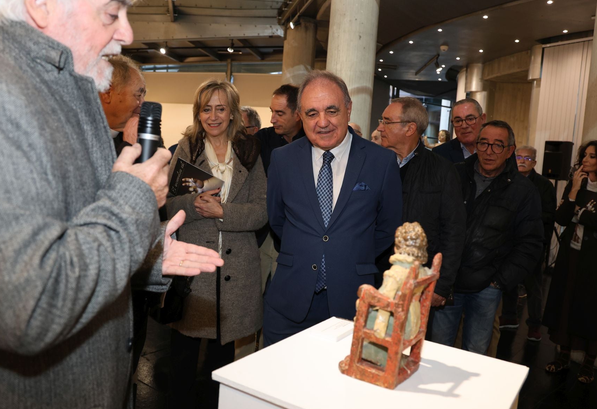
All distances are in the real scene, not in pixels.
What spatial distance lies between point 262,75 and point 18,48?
1477 centimetres

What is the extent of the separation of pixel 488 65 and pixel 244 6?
25.6 ft

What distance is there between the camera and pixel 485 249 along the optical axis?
3.04 metres

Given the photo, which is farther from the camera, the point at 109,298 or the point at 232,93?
the point at 232,93

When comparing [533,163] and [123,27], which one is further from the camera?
[533,163]

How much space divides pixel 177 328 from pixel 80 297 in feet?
6.41

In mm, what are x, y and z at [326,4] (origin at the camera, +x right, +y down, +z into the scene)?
(533, -3882, 9497)

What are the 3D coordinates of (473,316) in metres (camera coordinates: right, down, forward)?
(1.10, 0.71, 3.12)

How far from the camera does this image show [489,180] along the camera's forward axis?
3239 mm

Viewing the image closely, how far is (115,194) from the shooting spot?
95cm

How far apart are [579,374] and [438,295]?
1996 millimetres

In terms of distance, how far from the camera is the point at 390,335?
1.32 meters

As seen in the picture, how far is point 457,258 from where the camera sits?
8.96 feet

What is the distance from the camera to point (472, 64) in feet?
50.3

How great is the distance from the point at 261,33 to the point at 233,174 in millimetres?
9535

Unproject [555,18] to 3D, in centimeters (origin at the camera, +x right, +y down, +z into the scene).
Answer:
(536, -389, 1035)

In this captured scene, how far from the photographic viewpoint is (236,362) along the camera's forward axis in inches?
53.5

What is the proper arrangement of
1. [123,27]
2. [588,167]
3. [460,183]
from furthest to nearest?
1. [588,167]
2. [460,183]
3. [123,27]

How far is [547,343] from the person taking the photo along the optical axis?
4.74m

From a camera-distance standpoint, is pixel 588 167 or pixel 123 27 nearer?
pixel 123 27

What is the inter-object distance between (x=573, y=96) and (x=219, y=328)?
11.5 metres

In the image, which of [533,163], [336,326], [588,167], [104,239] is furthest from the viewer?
[533,163]

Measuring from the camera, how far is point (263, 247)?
126 inches
